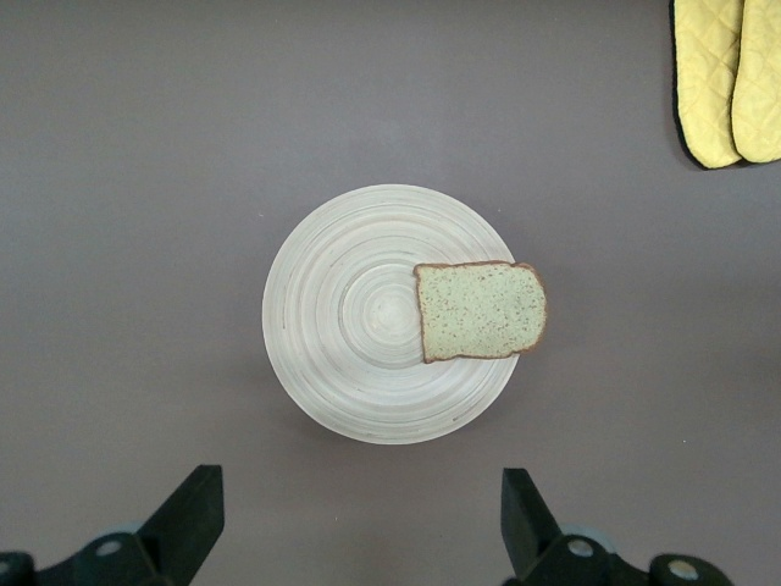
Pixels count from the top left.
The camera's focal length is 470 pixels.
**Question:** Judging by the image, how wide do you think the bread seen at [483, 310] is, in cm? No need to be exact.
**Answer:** 14 cm.

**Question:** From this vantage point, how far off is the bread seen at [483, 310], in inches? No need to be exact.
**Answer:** 21 in.

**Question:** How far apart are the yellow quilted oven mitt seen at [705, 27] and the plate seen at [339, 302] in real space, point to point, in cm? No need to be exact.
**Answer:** 53 cm.

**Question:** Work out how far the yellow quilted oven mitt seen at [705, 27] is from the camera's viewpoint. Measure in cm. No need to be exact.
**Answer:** 54 cm.

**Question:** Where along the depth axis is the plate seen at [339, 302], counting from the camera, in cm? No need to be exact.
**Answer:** 56 cm.

